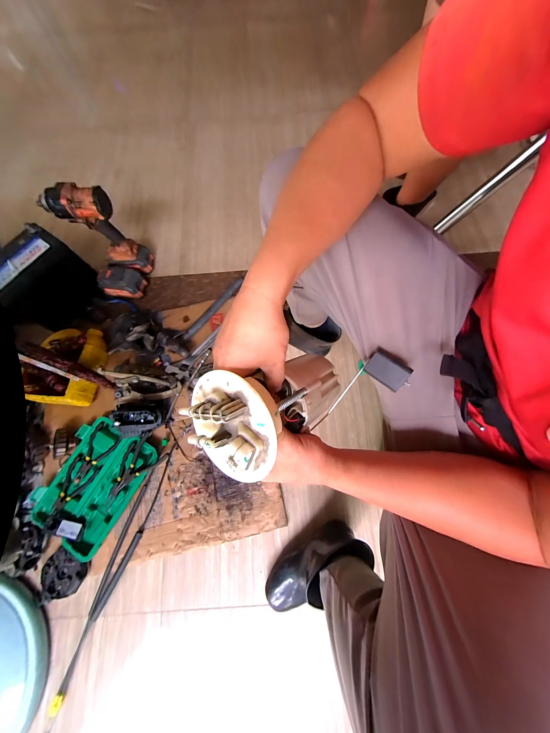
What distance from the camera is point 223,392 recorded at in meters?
0.25

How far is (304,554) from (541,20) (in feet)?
2.52

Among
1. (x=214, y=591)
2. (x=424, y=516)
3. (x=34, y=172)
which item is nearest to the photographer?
(x=424, y=516)

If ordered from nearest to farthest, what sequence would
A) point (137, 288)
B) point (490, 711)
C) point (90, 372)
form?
1. point (490, 711)
2. point (90, 372)
3. point (137, 288)

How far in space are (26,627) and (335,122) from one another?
1.24 m

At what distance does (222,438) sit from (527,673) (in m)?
0.30

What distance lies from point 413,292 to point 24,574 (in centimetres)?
112.2

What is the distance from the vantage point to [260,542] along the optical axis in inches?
25.39

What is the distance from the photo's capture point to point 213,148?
109.6 cm

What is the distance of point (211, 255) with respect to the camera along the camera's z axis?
902mm

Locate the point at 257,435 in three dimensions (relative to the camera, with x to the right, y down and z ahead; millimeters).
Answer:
(-17, 65, 232)

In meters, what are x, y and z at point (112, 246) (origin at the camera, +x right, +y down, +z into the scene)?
(-0.532, -0.395, 0.803)

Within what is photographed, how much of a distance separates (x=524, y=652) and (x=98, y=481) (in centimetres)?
85.1

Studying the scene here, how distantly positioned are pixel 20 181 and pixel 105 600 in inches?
68.39

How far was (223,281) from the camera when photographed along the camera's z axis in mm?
857

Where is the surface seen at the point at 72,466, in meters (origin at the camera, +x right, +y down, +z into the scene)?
(-0.574, 0.284, 0.695)

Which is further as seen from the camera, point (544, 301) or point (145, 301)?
point (145, 301)

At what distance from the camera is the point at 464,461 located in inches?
10.90

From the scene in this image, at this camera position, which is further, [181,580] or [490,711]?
[181,580]

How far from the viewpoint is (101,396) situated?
29.56 inches

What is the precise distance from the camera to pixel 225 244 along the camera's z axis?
91.6cm

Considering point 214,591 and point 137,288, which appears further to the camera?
point 137,288

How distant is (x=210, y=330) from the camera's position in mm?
805
